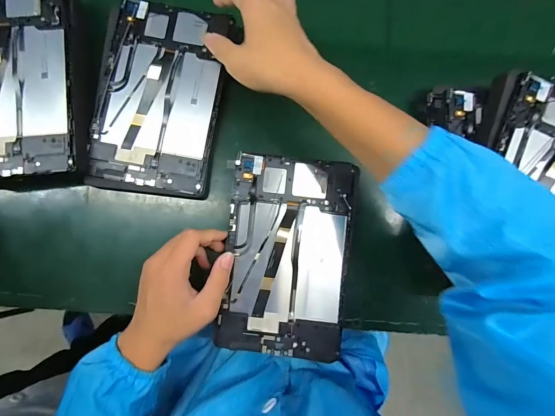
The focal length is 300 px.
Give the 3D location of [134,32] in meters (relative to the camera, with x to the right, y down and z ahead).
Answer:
(-0.188, -0.230, 0.369)

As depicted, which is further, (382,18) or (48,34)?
(382,18)

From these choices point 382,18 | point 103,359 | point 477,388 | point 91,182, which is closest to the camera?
point 477,388

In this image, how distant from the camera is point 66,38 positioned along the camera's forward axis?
1.077 ft

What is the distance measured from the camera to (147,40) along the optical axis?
0.37 metres

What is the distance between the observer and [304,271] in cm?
75.1

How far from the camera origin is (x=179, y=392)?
0.43 meters

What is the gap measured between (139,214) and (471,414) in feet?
1.25

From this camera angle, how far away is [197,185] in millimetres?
365

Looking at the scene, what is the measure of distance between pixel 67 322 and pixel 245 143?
1.04 meters

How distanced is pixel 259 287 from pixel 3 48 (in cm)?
42.0

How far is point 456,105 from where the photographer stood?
1.277 feet

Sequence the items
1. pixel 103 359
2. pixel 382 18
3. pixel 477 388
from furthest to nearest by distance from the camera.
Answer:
pixel 382 18
pixel 103 359
pixel 477 388

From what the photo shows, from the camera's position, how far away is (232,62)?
30.3 cm

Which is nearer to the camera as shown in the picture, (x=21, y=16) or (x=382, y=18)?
(x=21, y=16)

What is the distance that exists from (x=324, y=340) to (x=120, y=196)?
0.32 m

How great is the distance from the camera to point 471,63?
0.41m

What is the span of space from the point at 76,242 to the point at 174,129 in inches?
7.64

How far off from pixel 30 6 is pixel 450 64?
1.755ft

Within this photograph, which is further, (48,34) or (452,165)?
(48,34)

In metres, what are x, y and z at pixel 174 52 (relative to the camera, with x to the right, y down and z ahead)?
(-0.136, -0.204, 0.375)

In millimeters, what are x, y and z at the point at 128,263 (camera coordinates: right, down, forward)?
(-196, 72, 370)

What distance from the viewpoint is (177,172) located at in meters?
0.36
